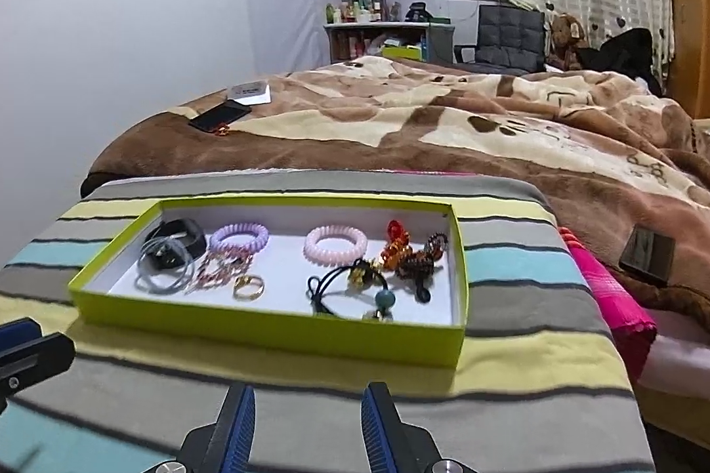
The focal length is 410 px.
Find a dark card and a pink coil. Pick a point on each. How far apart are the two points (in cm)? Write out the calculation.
Dark card: pixel (649, 254), depth: about 40.3 cm
Pink coil: pixel (336, 245), depth: about 33.3 cm
Gap across the image: about 44.9 cm
Depth gap = 40.3 - 33.3 = 7.0 cm
Distance = sqrt(gap across the image^2 + depth gap^2) = sqrt(44.9^2 + 7.0^2) = 45.4 cm
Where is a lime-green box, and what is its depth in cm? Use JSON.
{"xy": [269, 332], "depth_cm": 23.7}
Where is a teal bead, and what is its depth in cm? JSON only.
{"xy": [384, 299], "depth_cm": 25.8}
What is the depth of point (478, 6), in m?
1.948
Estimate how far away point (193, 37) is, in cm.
158.9
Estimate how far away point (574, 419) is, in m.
0.176
